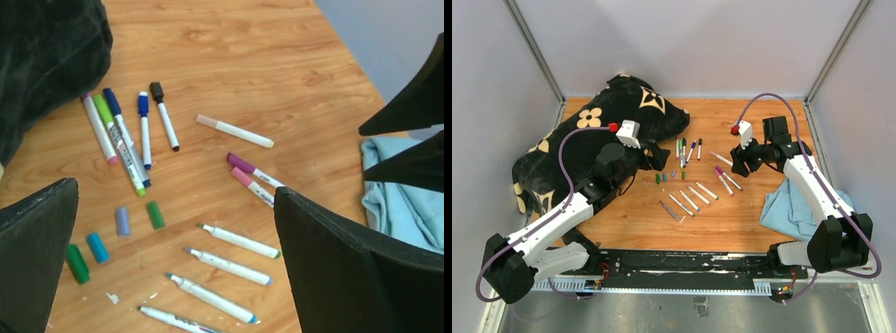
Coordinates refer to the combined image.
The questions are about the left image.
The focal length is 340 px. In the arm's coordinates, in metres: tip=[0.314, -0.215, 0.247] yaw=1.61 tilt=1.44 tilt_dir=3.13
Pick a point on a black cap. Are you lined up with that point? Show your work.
Black cap: at (156, 91)
Where the gripper would land, going straight down: (98, 281)
Offset right in the picture ≈ 0.041 m
Offset up in the picture ≈ 0.245 m
Picture right, in the arm's axes = (cos(yaw), sin(yaw)) = (cos(1.61), sin(1.61)) = (-0.039, 0.999)
Picture up, in the arm's axes = (-sin(yaw), cos(yaw)) = (-0.999, -0.039)
Move = offset right × picture right + offset up × picture up = 0.041 × (-0.039, 0.999) + 0.245 × (-0.999, -0.039) = (-0.246, 0.031) m
Target = tip + move = (0.314, -0.215) + (-0.246, 0.031) = (0.068, -0.184) m
Length of the move = √((-0.246)² + 0.031²) = 0.248 m
Lined up (within 0.02 m)? 0.248 ≥ 0.02, so no
